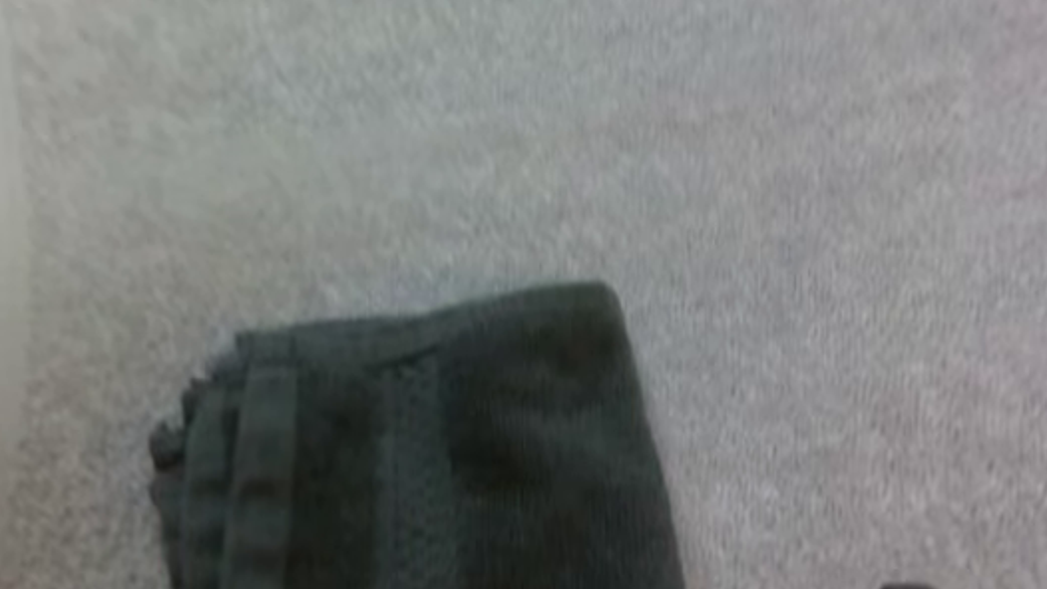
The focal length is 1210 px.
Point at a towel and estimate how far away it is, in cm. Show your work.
Pixel: (440, 518)
Edges: (168, 562), (665, 483)
Apparent span = sqrt((665 - 168)**2 + (562 - 483)**2) = 503 px
Actual span ~ 14.6 cm
Distance = focal length * actual span / apparent span = 1210 * 14.6 / 503 = 35.1 cm
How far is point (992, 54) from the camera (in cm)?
41.9
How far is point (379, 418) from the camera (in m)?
0.355
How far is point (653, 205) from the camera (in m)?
0.406
